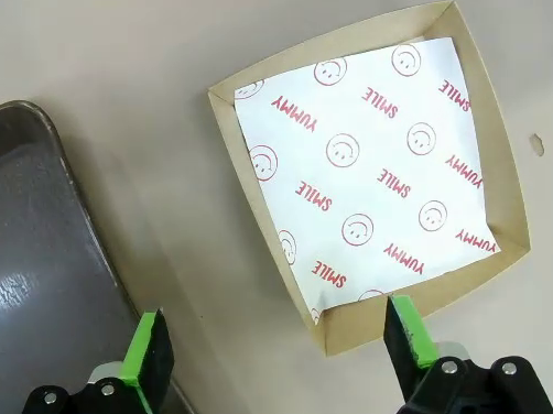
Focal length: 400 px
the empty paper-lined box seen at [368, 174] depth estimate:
205 millimetres
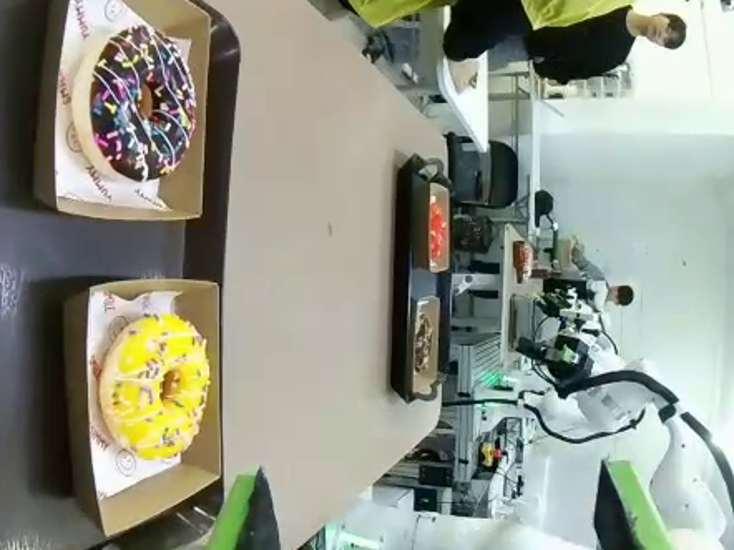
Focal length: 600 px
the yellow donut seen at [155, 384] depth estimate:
356 millimetres
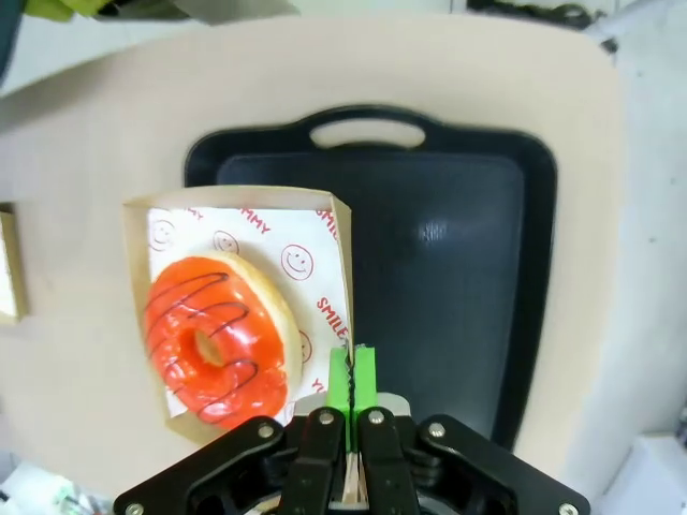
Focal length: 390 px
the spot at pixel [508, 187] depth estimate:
283 millimetres
